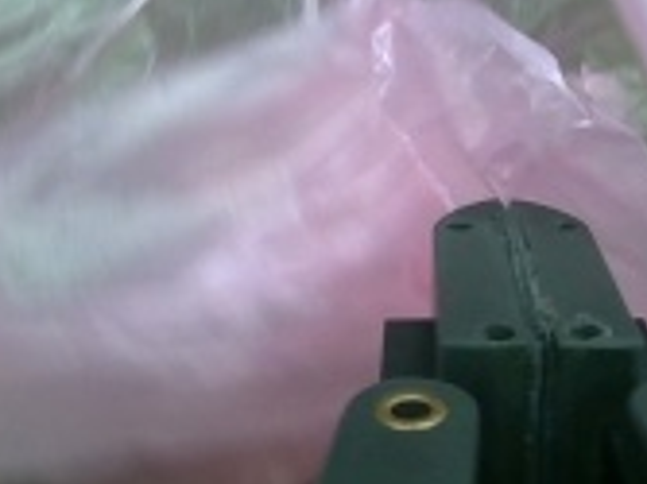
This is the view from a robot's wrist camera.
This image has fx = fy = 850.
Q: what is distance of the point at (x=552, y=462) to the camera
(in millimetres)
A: 78 millimetres.
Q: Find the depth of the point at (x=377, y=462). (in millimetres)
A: 65 millimetres.
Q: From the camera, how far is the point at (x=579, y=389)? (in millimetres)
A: 78 millimetres.
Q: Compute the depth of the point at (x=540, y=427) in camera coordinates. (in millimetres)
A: 79 millimetres.
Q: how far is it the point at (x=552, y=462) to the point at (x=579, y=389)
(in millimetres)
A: 8 millimetres.
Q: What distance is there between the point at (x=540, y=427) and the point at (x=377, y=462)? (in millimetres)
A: 21 millimetres.
